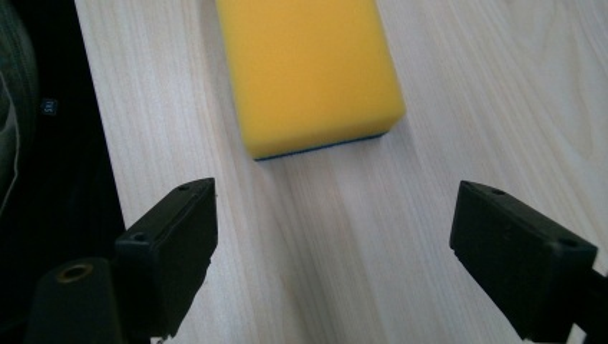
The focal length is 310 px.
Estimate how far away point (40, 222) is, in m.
0.24
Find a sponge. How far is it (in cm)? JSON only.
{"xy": [317, 91], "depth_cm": 13.0}
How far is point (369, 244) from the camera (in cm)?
15.6
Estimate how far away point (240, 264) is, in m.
0.15
